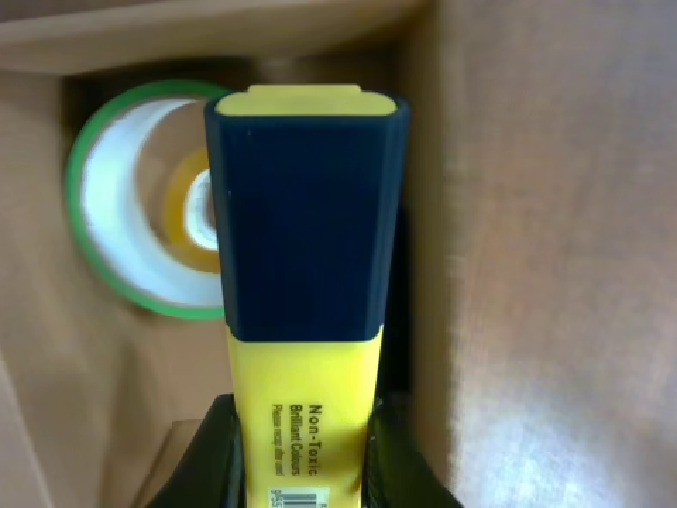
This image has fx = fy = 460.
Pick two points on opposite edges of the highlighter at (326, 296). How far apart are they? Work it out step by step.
True span ≈ 2.5 cm
Edges: (223, 296), (385, 296)
Span in pixels = 385 - 223 = 162 px
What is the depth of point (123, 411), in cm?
20.6
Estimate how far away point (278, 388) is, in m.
0.08
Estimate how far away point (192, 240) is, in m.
0.22
